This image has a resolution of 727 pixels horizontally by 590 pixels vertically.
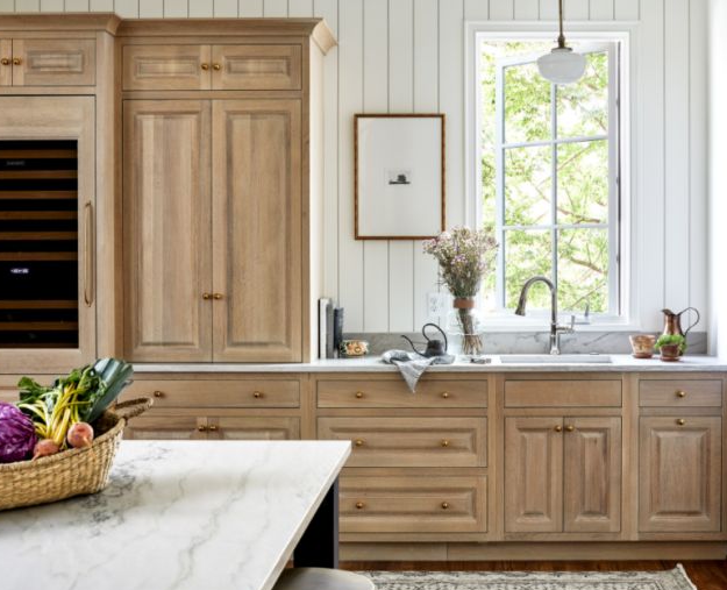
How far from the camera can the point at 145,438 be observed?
154 inches

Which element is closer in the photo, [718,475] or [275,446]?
[275,446]

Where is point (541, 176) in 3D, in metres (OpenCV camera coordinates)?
(0.83, -0.55, 4.56)

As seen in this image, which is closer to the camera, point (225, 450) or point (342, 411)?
point (225, 450)

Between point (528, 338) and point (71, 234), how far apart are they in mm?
2025

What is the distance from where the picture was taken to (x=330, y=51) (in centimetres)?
437

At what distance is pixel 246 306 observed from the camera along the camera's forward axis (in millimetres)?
3956

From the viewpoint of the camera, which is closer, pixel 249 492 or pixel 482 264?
pixel 249 492

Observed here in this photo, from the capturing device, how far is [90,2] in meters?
4.39

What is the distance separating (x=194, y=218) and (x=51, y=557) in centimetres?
263

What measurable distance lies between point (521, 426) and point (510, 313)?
0.76 m

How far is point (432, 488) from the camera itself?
12.9ft

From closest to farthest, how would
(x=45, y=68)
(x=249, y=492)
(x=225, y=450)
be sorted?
(x=249, y=492), (x=225, y=450), (x=45, y=68)

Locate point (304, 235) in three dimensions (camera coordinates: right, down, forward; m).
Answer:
(-0.24, -0.24, 3.94)

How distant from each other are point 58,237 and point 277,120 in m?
0.99

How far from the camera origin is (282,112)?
3.93 metres

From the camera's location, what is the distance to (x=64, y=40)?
386 cm

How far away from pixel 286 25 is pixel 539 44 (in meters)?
1.27

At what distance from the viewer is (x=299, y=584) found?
2078mm

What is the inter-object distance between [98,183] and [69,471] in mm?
2321

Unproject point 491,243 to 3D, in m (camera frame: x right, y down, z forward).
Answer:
(0.55, -0.22, 4.20)

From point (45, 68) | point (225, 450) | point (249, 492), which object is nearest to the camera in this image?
point (249, 492)

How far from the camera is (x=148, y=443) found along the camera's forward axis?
2344 millimetres
